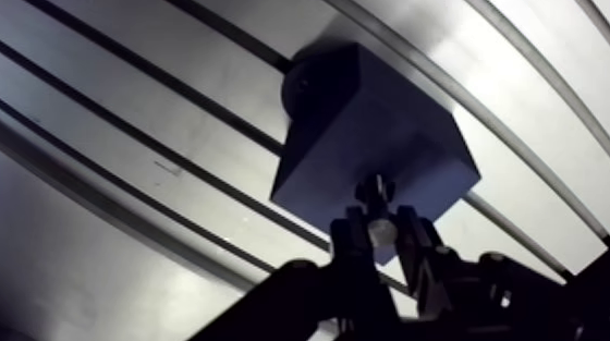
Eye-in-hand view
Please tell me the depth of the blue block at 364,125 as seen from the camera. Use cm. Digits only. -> 17.8
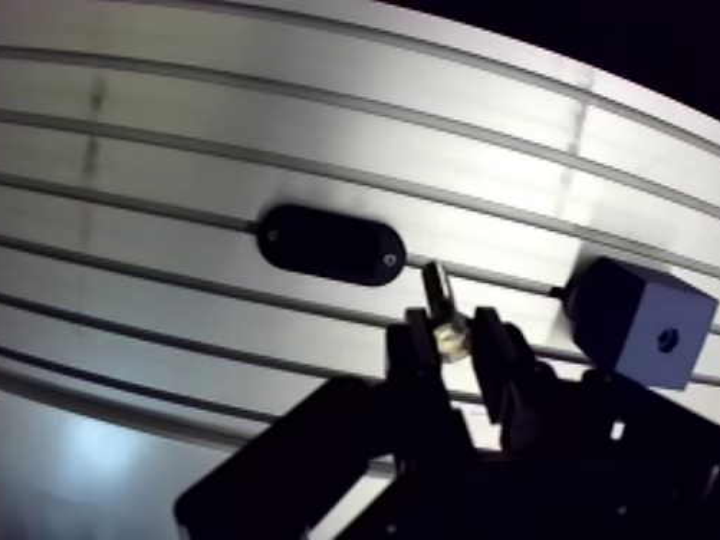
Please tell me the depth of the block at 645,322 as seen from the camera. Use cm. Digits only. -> 34.1
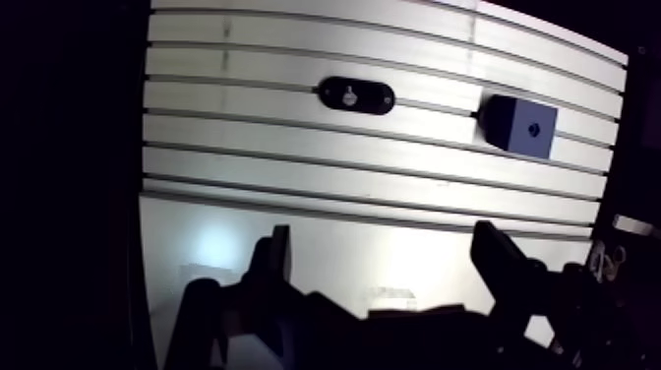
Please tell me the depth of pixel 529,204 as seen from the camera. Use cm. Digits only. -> 55.4
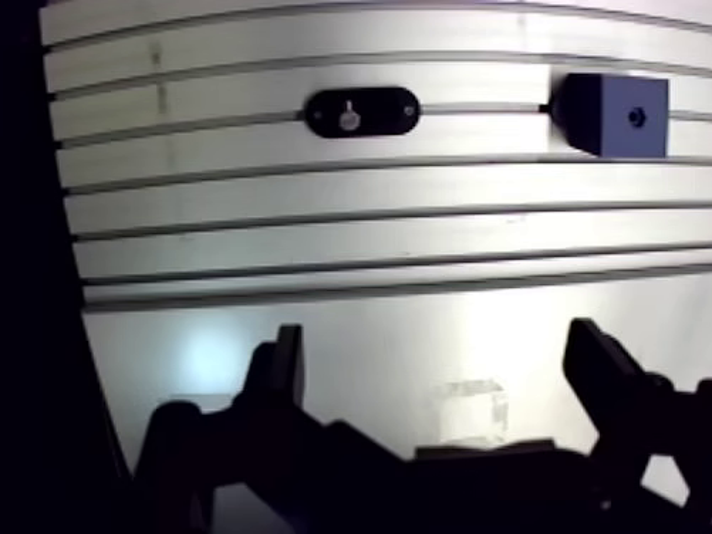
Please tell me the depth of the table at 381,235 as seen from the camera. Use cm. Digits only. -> 52.9
